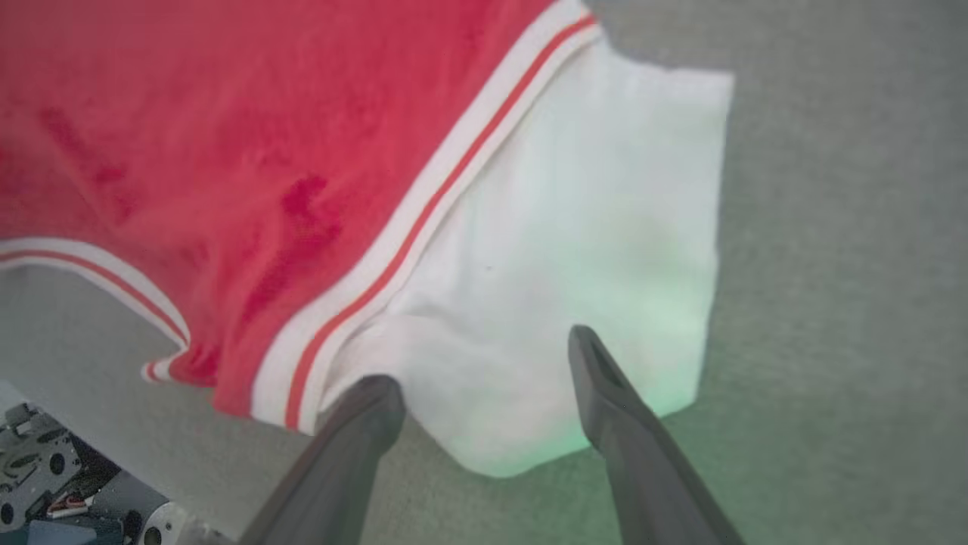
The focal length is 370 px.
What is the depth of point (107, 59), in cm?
14.9
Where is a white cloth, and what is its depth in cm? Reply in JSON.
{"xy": [616, 256], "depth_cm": 11.6}
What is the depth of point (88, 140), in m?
0.15
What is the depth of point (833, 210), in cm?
11.2
